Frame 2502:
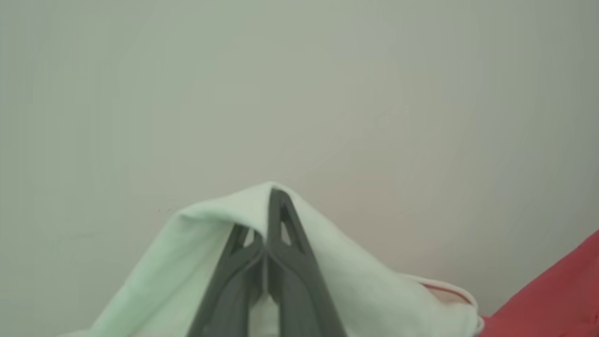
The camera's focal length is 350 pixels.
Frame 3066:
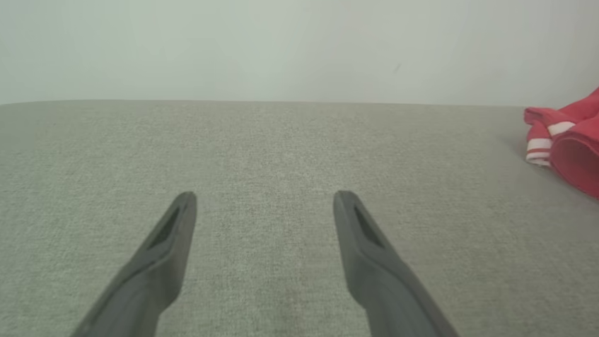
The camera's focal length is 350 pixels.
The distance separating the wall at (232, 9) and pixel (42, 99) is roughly 33 cm.
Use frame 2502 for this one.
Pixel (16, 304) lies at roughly 22 cm from the camera.
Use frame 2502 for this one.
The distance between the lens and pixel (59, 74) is 21 cm.
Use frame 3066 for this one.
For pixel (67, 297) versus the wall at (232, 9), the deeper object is the wall at (232, 9).
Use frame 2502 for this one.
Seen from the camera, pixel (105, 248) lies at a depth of 24 cm.
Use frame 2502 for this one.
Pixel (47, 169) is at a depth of 21 cm.
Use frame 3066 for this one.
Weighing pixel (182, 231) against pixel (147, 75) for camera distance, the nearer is pixel (182, 231).
